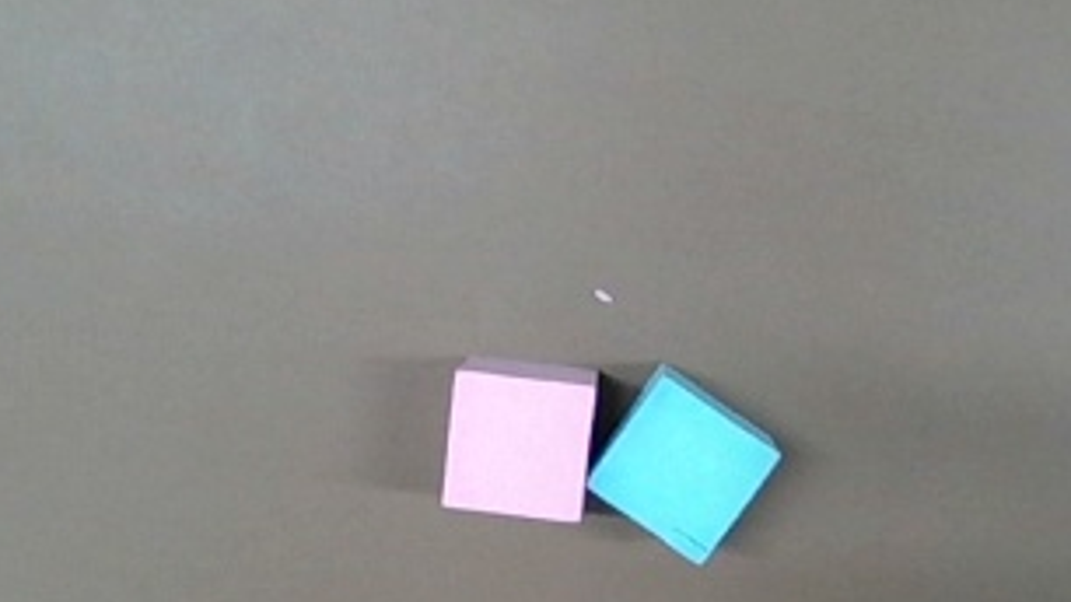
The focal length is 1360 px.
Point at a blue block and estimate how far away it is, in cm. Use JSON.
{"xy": [687, 460], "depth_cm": 57.8}
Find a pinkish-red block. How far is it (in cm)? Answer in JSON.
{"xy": [523, 418], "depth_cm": 57.5}
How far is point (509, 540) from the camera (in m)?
0.64
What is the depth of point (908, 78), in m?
0.61
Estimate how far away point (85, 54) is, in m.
0.62
